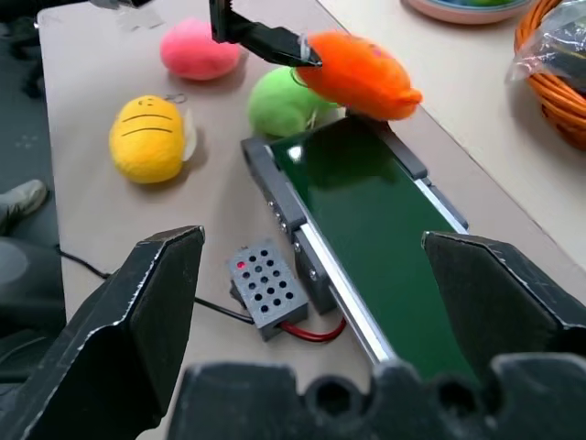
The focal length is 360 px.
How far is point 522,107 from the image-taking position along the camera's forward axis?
0.398m

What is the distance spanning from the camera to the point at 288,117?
341 millimetres

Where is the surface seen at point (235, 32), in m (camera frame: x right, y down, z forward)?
(-0.036, -0.128, 0.248)

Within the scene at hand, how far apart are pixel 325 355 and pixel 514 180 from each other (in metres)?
0.246

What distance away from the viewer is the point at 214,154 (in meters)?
0.366

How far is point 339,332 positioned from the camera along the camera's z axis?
0.266m

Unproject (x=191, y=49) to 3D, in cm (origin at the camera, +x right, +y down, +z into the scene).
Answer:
(-10.5, -18.6, 39.4)

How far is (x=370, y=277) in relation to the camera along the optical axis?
0.225 m

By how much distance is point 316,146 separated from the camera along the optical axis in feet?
0.949

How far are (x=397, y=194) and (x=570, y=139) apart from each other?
0.230 meters

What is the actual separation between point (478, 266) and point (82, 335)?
75 mm

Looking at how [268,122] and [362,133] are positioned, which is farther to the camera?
[268,122]

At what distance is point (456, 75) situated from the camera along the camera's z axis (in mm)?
432

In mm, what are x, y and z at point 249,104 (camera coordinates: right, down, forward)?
(-39, -115, 362)

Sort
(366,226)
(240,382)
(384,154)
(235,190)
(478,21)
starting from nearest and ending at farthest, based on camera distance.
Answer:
1. (240,382)
2. (366,226)
3. (384,154)
4. (235,190)
5. (478,21)

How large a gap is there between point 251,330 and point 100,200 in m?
0.192

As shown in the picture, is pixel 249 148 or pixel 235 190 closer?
pixel 249 148

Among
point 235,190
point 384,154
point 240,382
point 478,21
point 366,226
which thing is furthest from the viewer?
point 478,21

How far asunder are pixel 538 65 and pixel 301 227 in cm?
26.8

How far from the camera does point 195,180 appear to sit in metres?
0.349

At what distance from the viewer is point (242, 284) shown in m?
0.258

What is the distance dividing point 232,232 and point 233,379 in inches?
10.72

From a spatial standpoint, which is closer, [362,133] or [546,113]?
[362,133]
